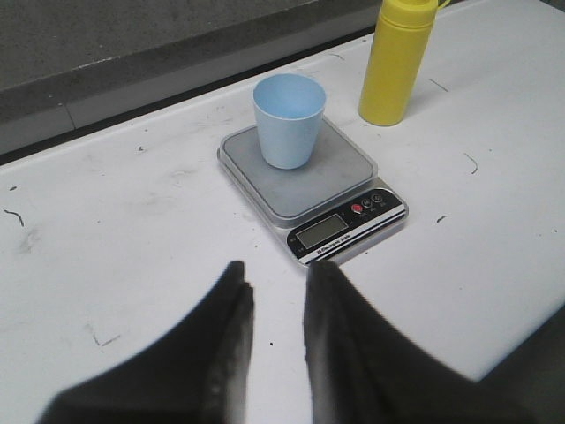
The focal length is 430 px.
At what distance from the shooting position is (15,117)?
495mm

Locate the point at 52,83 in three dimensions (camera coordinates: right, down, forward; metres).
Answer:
(-0.259, -0.122, 0.490)

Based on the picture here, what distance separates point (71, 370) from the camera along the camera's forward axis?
36.9 cm

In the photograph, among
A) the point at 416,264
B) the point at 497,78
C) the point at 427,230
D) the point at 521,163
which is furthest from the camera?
the point at 497,78

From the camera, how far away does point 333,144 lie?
1.676ft

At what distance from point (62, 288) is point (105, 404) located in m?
0.412

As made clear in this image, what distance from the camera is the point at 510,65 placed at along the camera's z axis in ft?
2.306

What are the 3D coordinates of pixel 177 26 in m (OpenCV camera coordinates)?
(-0.137, -0.213, 0.561)

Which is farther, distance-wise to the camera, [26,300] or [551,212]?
[551,212]

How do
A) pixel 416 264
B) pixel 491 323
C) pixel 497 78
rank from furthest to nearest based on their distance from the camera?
pixel 497 78, pixel 416 264, pixel 491 323

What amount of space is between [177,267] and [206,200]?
9.1 cm

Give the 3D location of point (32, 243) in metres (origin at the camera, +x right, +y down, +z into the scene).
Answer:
(-0.259, 0.053, 0.451)

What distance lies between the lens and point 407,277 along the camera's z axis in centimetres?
43.8

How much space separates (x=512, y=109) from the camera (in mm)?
627

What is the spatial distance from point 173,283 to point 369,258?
201mm

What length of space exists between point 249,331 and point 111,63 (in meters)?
0.485

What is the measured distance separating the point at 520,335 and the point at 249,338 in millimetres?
381

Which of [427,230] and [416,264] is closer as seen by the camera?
[416,264]

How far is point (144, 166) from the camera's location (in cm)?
52.9

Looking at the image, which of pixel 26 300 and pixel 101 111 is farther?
pixel 101 111

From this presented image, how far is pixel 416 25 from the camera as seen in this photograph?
0.480m

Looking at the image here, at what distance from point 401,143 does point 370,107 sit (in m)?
0.064

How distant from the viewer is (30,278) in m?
0.425
